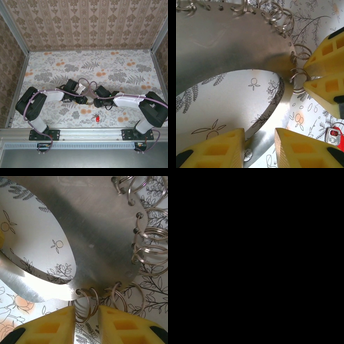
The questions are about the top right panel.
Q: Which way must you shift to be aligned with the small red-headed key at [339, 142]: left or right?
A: Right!
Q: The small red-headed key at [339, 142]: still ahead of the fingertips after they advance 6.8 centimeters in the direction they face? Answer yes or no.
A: No.
